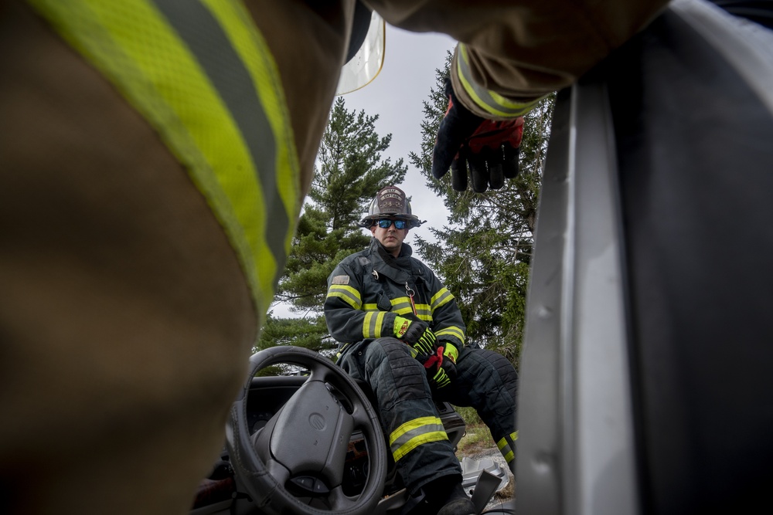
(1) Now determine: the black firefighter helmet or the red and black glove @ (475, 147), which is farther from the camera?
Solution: black firefighter helmet
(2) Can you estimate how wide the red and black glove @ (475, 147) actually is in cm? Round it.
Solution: 14
